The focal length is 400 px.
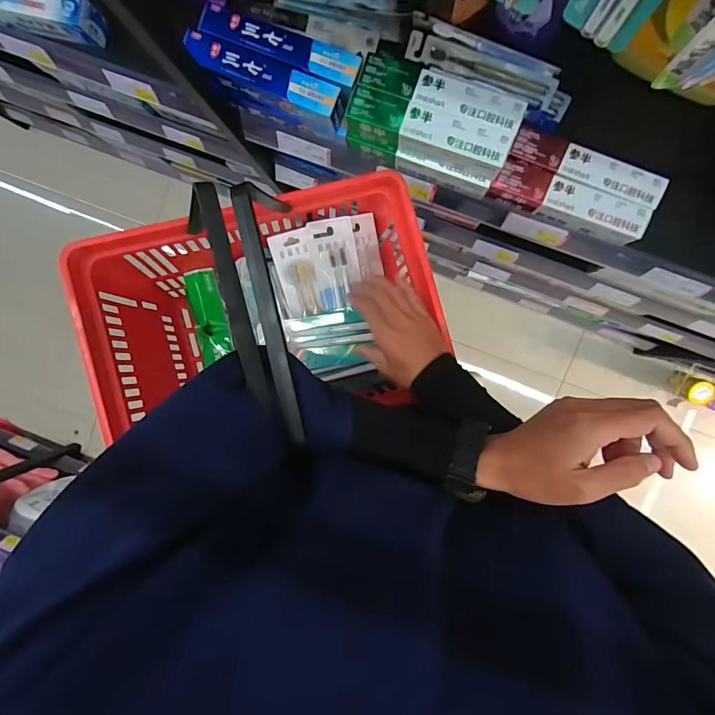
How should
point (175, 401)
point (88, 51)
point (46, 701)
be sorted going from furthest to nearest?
point (88, 51) > point (175, 401) > point (46, 701)

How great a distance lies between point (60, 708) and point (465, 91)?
65.7 centimetres

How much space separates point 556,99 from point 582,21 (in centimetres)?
25.3

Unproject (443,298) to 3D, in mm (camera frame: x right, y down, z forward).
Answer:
(352, -240, 1621)

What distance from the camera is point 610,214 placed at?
56.9 cm

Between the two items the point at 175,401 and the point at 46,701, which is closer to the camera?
the point at 46,701

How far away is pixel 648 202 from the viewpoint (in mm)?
564

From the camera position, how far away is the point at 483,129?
1.731ft

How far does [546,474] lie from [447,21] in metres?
0.645

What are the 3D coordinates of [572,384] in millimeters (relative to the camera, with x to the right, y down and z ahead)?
(753, 95, 1396)

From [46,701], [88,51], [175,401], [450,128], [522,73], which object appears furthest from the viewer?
[88,51]

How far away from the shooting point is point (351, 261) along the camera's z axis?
549mm

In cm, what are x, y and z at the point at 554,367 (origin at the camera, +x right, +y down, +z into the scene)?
(71.0, 3.7, 143.2)

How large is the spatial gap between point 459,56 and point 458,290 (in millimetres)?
1059

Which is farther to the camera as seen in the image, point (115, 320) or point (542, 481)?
point (115, 320)

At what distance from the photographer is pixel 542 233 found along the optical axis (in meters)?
0.636

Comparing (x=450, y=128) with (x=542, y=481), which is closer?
(x=542, y=481)

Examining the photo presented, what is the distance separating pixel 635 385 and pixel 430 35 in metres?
1.203

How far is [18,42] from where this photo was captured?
71.9 cm

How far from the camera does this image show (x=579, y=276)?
0.820 m

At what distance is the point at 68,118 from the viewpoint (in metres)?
1.129

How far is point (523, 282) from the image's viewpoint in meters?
1.017

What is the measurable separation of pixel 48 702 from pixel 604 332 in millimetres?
1483
